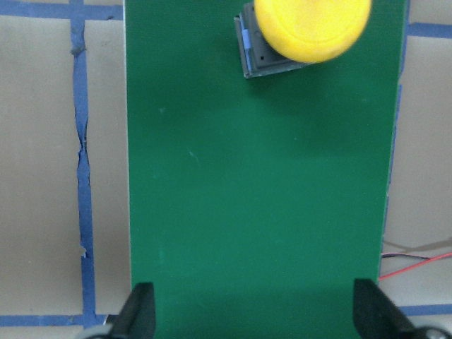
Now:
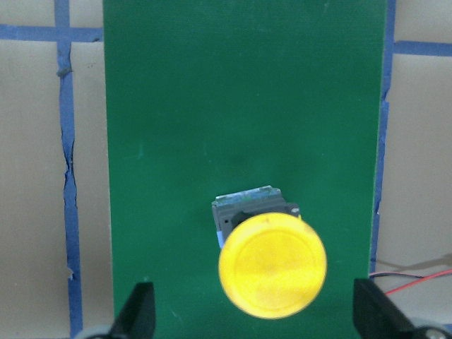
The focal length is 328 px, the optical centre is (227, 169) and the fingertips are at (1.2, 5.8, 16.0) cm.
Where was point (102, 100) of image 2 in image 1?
[117, 79]
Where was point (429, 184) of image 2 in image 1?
[439, 168]
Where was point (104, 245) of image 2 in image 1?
[117, 224]
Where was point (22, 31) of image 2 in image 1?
[35, 8]
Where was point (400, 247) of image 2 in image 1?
[408, 229]
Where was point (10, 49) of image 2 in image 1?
[23, 26]
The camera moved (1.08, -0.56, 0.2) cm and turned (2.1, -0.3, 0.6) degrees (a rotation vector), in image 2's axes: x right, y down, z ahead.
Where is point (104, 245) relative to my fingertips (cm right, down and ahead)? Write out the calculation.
Match in image 1: (117, 224)
Lens distortion: small
Corrected for the turn = (117, 224) rotated by (-2.1, 0.3, -0.6) degrees = (119, 237)
Shift in x = 119 - 104 = 15 px
Pixels from centre = 119 - 227 = -108 px
Depth = (focal length * move right - pixels from centre * move ahead) / shift = (328 * 1.08 - (-108) * 0.2) / 15 = (354.24 - (-21.6)) / 15 = 375.84 / 15 = 25.1 cm
Right of the camera = (x - centre x) * depth / focal length = (104 - 227) * 25.1 / 328 = -9.4 cm
Down from the camera = (y - centre y) * depth / focal length = (245 - 169) * 25.1 / 328 = 5.8 cm
Offset = (right, down, depth) - fingertips = (-9.4, 5.8, 25.1) - (1.2, 5.8, 16.0) = (-10.6, 0.0, 9.1) cm
Between the fingers? no
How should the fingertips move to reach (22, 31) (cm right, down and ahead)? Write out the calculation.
Match in image 1: (35, 8)
Lens distortion: small
Corrected for the turn = (35, 8) rotated by (-2.1, 0.3, -0.6) degrees = (39, 25)
Shift in x = 39 - 22 = 17 px
Pixels from centre = 39 - 227 = -188 px
Depth = (focal length * move right - pixels from centre * move ahead) / shift = (328 * 1.08 - (-188) * 0.2) / 17 = (354.24 - (-37.6)) / 17 = 391.84 / 17 = 23.0 cm
Right of the camera = (x - centre x) * depth / focal length = (22 - 227) * 23.0 / 328 = -14.4 cm
Down from the camera = (y - centre y) * depth / focal length = (31 - 169) * 23.0 / 328 = -9.7 cm
Offset = (right, down, depth) - fingertips = (-14.4, -9.7, 23.0) - (1.2, 5.8, 16.0) = (-15.6, -15.5, 7.0) cm
Between the fingers? no
